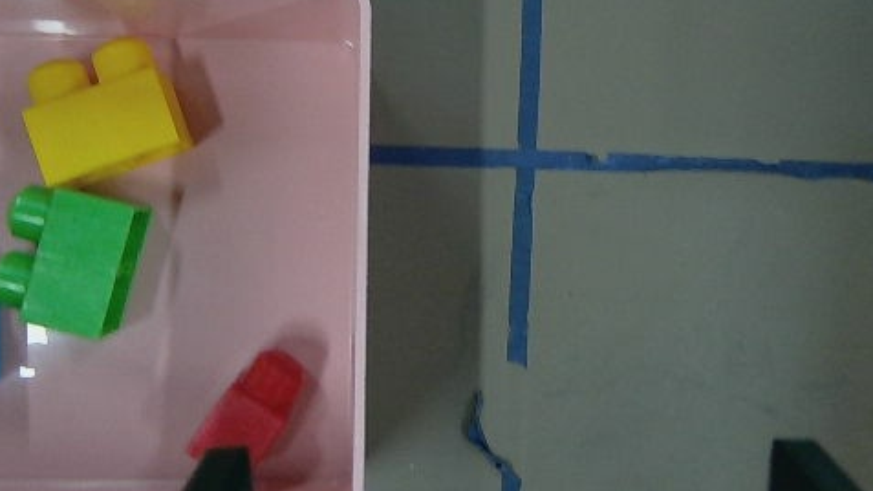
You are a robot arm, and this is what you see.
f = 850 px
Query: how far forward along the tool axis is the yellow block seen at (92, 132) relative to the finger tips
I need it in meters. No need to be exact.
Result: around 0.22 m
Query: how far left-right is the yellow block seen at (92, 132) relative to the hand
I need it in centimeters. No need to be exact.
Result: left 17 cm
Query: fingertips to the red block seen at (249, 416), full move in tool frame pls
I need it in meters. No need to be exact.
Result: left 0.10 m / down 0.08 m / forward 0.22 m
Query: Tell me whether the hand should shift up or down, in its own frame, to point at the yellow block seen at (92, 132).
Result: up
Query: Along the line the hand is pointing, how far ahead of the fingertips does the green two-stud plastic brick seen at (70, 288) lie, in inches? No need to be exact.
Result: around 8 in
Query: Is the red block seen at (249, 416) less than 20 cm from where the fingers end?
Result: no
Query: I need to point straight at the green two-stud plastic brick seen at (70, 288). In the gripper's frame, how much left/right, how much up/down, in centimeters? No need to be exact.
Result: left 18 cm / down 2 cm
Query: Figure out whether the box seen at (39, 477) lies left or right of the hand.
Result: left
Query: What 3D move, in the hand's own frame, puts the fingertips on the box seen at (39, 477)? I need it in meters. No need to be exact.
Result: left 0.21 m / down 0.12 m / forward 0.23 m
